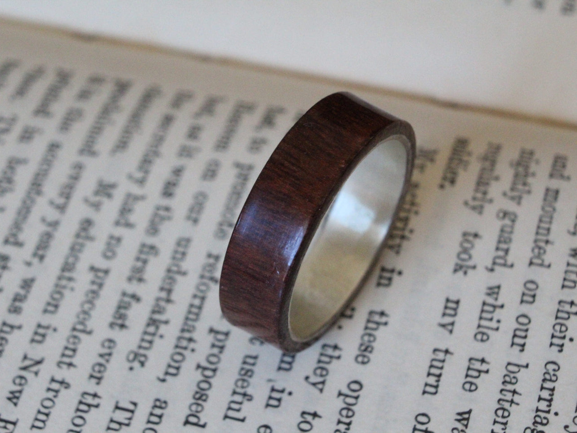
* **camera range to the dark brown wood ring located at (312, 209):** 8.7 cm
* **est. length of the dark brown wood ring located at (312, 209):** 2.1 cm
